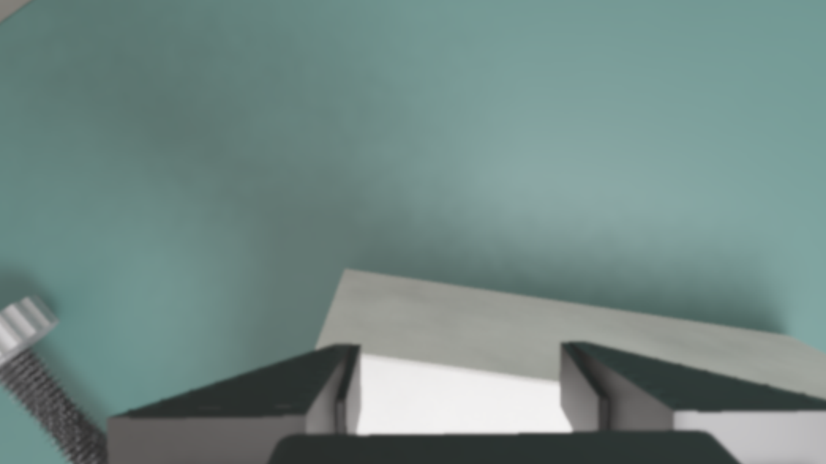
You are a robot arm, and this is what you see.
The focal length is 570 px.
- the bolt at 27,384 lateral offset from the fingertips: 5.8 inches to the left
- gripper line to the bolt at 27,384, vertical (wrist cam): 1.2 inches down
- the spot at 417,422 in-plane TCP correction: 0.4 inches to the left, 0.6 inches down
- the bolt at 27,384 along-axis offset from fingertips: 2.5 inches
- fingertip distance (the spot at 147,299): 5.8 inches
